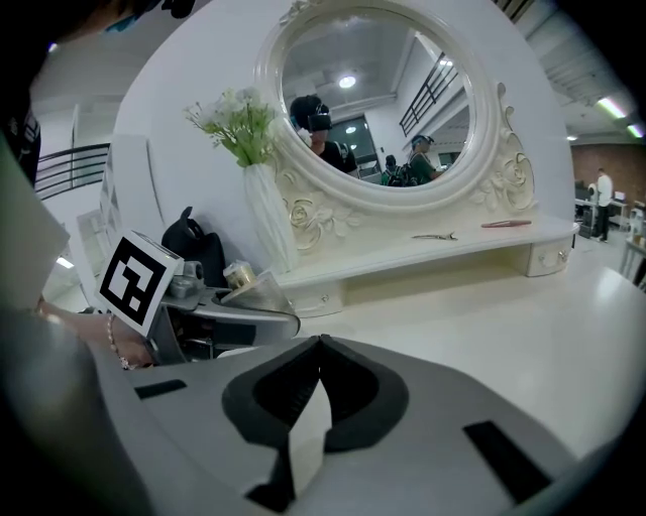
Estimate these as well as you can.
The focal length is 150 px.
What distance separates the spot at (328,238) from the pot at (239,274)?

It comes to 22.6 cm.

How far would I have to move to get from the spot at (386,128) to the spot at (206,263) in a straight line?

It's about 67.4 cm.

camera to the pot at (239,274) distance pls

It's 15.0 cm away.

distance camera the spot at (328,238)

34.1 cm, roughly.

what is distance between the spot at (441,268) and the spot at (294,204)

Estimated: 35.7 cm.

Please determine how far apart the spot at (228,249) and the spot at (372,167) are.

That's roughly 58.3 cm.

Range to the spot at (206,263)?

47.4 cm.

